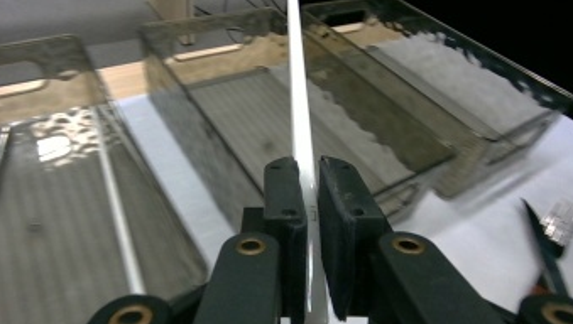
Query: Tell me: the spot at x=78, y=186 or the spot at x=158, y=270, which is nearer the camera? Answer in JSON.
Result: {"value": "spot at x=158, y=270"}
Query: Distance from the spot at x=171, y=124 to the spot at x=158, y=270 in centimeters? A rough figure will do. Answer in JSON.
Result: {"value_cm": 14}
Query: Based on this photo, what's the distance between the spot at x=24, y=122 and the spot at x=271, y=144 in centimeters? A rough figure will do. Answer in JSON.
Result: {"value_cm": 23}
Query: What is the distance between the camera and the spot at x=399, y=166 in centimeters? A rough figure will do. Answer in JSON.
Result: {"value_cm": 32}
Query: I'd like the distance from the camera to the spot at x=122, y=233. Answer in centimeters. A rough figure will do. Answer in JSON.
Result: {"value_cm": 26}
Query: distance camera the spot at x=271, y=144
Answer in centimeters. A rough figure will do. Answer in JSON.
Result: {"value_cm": 36}
